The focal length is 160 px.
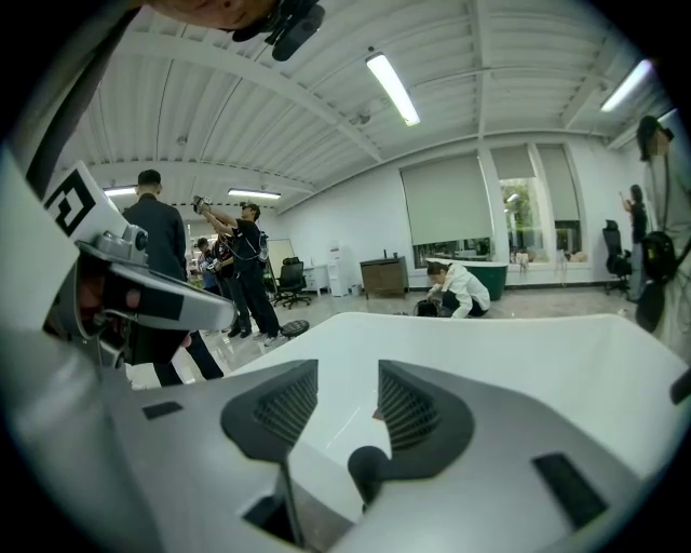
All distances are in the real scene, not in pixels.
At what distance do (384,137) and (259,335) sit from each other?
3.756 m

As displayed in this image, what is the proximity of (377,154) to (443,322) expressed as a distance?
10.478 feet

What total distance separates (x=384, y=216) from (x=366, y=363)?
3144 millimetres

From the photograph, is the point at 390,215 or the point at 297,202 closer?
the point at 390,215

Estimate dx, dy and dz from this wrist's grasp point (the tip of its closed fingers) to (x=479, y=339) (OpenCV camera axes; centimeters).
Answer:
(52.0, 18.5, 40.2)

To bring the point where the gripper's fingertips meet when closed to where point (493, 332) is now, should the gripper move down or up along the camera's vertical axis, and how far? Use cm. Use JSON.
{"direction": "down", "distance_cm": 15.4}

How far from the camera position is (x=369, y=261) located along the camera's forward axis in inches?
118.40

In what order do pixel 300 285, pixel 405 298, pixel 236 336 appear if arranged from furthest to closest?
pixel 300 285 → pixel 405 298 → pixel 236 336

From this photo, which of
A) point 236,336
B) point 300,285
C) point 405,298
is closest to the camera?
point 236,336

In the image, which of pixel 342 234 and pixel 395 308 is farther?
pixel 342 234

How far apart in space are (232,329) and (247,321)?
338 mm

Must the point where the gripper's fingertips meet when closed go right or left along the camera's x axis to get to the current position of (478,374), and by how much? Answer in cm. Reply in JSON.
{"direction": "right", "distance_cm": 53.1}

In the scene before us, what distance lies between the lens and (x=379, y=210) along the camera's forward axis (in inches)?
131.04

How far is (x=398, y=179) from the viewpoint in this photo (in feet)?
9.692

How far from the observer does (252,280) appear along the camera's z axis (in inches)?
68.78

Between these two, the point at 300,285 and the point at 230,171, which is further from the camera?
the point at 300,285

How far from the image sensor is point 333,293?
3866mm

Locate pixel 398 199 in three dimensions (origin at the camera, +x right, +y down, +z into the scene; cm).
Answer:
(105.0, -161.9, 306.1)

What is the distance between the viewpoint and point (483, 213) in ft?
7.623

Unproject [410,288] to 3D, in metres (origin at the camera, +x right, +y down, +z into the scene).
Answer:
(1.316, 0.218, 3.260)

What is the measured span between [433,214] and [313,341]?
3.166 meters

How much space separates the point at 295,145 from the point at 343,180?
1.599 metres

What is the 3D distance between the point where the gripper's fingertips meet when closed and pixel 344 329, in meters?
0.780

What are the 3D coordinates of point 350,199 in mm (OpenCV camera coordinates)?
(67, -1860, 3605)

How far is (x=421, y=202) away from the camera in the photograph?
2879 mm

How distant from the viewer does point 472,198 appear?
7.738ft

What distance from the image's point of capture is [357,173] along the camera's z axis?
3.150m
